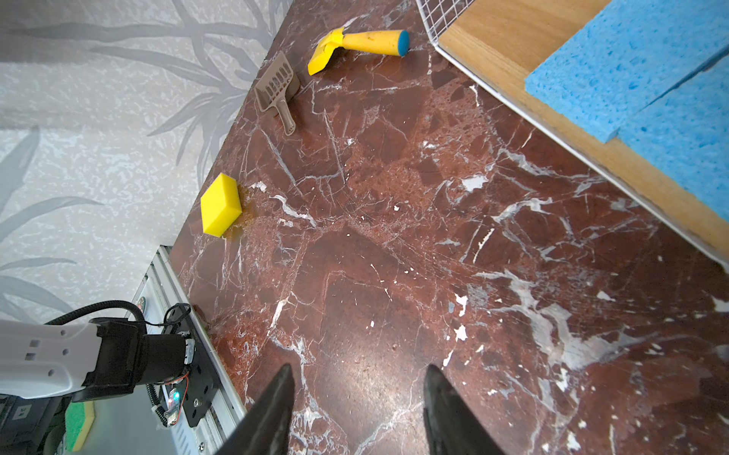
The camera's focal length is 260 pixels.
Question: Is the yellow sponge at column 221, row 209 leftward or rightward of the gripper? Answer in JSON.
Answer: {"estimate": "left"}

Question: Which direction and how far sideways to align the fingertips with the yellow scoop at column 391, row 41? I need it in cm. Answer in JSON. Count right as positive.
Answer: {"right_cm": 5.0}

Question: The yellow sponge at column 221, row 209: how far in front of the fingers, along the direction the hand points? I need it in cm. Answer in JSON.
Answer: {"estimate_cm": 34.3}

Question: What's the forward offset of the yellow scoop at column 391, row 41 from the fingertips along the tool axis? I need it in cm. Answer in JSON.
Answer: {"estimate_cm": 32.2}

